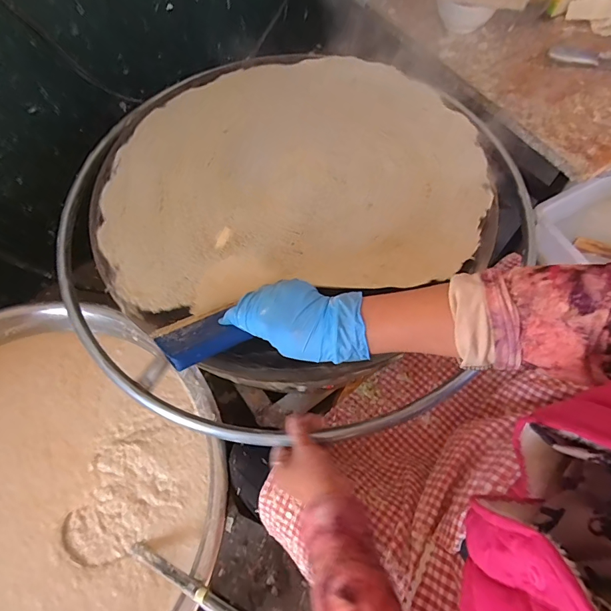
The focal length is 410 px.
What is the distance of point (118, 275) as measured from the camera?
1.807 ft

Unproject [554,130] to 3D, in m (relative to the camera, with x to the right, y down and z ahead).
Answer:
(0.409, -0.288, 0.674)

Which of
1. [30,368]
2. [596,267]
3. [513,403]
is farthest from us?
[30,368]

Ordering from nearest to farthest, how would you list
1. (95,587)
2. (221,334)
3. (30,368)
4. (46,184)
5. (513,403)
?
(221,334), (513,403), (95,587), (30,368), (46,184)

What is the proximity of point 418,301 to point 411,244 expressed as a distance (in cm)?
18.3

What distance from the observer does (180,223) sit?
0.588 metres

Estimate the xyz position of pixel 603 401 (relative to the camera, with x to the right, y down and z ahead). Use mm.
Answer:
(167, 54, 231)

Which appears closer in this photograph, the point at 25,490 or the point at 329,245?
the point at 329,245

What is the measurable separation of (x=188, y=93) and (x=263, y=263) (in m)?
0.368

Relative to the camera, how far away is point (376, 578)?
35.2 centimetres

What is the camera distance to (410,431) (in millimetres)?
600

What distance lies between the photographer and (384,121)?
650 millimetres

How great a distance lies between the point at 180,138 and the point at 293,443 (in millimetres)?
500

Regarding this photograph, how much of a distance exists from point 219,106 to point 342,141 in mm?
217

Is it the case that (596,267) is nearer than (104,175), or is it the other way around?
(596,267)

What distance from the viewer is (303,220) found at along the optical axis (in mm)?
585

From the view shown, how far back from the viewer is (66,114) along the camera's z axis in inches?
35.36

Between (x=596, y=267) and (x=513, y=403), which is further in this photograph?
(x=513, y=403)

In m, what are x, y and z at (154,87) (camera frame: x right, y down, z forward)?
(-0.357, -0.514, 0.970)

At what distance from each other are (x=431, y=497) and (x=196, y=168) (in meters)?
0.556

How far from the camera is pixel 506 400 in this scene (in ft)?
1.786

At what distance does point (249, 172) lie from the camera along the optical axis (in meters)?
0.630

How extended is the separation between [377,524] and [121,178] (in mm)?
592
